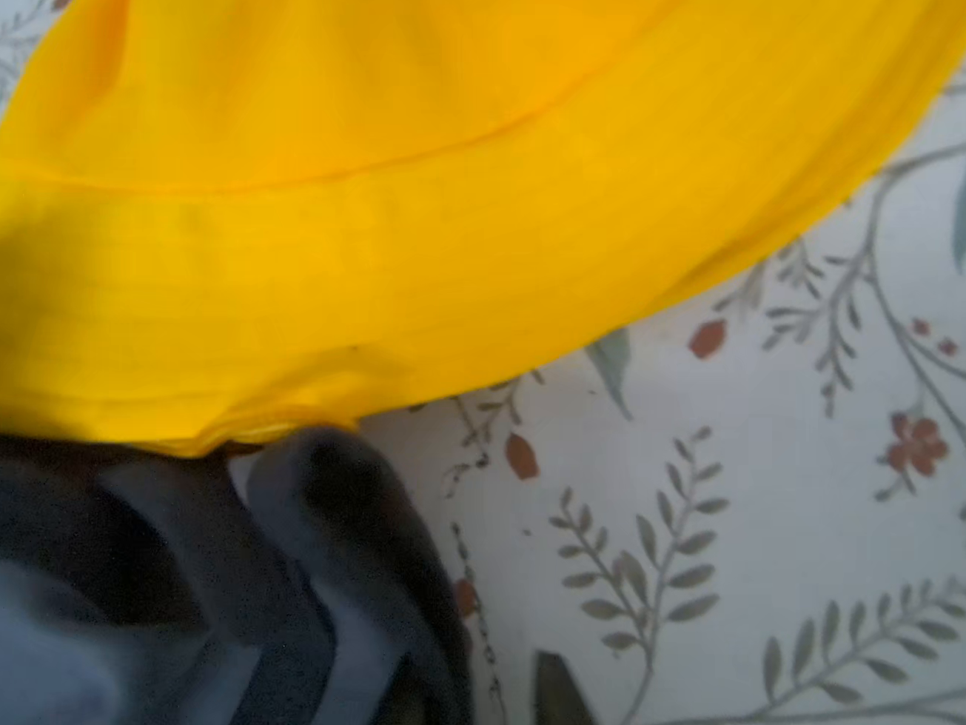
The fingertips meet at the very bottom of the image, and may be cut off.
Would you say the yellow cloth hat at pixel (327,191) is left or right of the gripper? left
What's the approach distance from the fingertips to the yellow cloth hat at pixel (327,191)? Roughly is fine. 0.06 metres
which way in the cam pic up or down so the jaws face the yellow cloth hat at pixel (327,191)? up
